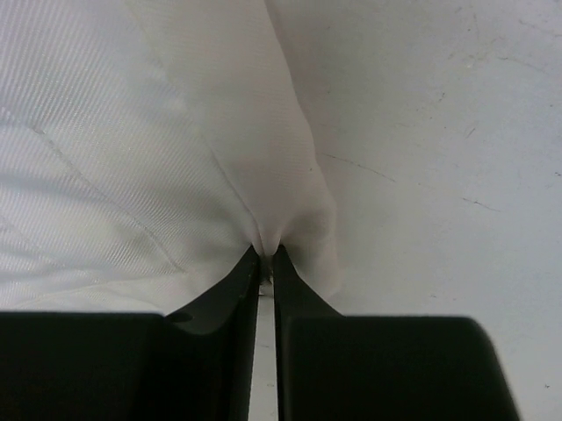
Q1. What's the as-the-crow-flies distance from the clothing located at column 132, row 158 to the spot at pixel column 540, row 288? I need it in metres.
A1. 0.191 metres

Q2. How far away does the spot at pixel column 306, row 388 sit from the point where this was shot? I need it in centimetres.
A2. 3.0 centimetres

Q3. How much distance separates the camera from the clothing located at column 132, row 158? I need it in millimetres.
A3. 118 millimetres

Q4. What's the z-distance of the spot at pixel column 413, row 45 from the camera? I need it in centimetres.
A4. 9.2 centimetres

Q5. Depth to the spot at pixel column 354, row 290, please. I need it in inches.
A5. 6.6 inches

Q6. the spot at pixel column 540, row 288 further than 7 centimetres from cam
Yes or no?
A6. yes

